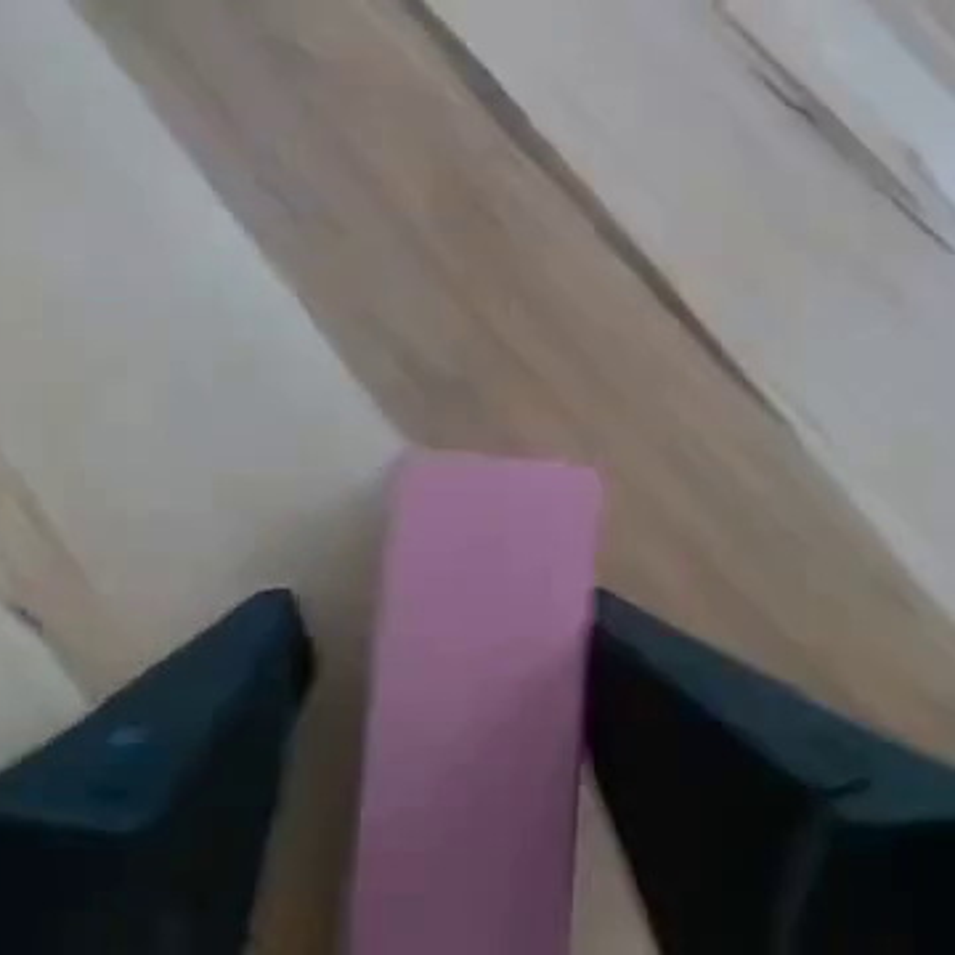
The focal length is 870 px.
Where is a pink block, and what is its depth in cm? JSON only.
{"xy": [473, 733], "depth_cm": 8.2}
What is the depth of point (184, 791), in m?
0.06
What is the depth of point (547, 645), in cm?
8.4
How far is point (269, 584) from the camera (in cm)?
10.3
